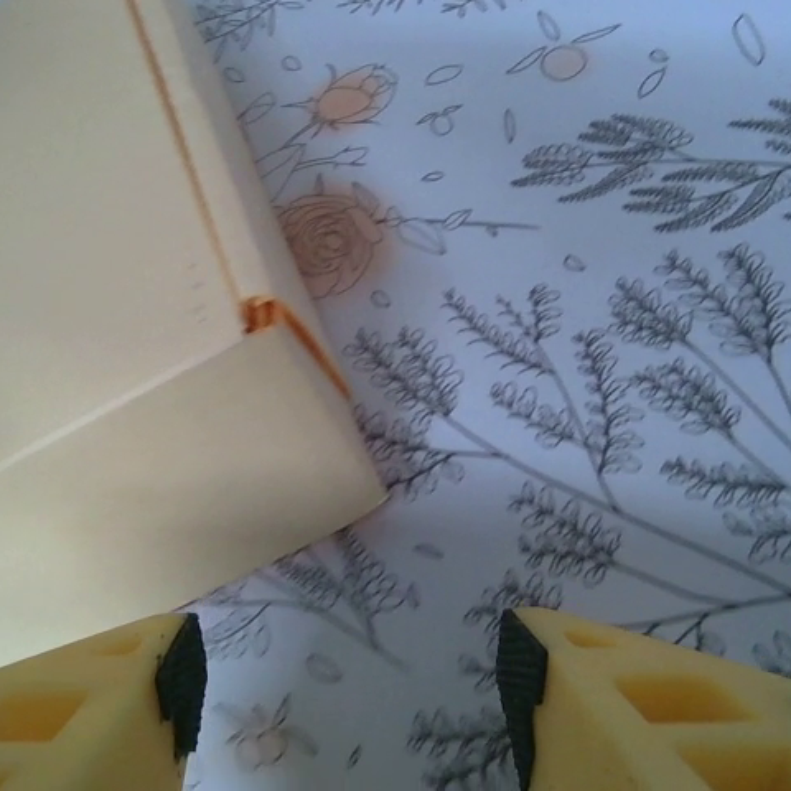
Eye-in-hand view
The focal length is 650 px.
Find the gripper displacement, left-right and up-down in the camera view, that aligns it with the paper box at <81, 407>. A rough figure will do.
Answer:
Left: 4 cm; up: 3 cm.
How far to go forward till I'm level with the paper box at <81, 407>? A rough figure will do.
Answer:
About 1 cm.
